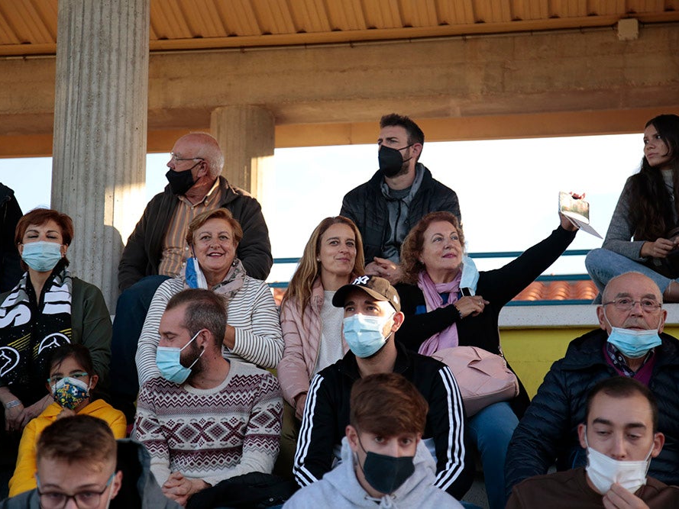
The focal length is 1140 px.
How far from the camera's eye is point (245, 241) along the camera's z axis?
22.3ft

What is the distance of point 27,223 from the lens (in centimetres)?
607

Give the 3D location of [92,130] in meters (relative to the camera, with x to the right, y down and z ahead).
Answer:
(-1.68, -0.84, 7.74)

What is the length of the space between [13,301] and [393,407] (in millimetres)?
2749

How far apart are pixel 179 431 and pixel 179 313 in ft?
1.74

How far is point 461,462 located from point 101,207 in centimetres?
385

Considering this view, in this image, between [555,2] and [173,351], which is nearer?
[173,351]

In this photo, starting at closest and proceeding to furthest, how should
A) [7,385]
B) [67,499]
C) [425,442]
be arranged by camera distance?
[67,499] → [425,442] → [7,385]

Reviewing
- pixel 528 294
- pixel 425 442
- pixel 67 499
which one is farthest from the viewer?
pixel 528 294

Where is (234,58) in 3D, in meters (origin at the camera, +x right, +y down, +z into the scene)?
(-1.13, -2.13, 12.29)

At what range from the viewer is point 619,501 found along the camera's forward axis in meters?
3.89

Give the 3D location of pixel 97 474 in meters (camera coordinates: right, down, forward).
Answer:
(-0.79, 0.72, 3.70)

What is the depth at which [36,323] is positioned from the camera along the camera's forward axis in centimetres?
587

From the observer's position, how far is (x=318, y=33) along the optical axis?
39.4 feet

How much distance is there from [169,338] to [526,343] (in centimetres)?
255

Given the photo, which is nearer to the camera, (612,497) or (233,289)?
(612,497)

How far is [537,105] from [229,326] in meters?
7.10

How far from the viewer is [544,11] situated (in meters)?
11.5

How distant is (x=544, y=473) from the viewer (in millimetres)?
4609

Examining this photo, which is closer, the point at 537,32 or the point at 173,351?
the point at 173,351

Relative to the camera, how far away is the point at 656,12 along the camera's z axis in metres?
11.4

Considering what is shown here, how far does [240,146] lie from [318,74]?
1138 millimetres

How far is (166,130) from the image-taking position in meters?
14.0
